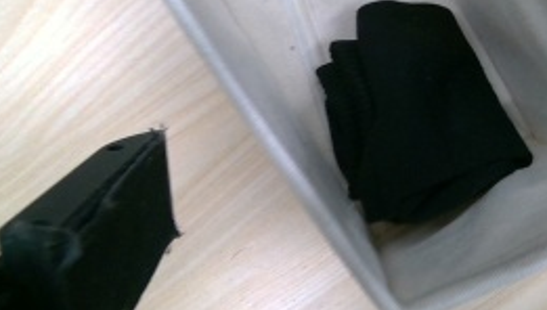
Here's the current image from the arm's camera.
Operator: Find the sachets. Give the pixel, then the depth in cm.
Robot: No sachets in view, so I can't say.
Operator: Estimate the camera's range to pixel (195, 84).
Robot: The depth is 24.9 cm.
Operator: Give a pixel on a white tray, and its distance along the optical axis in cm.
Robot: (472, 281), 13.5 cm
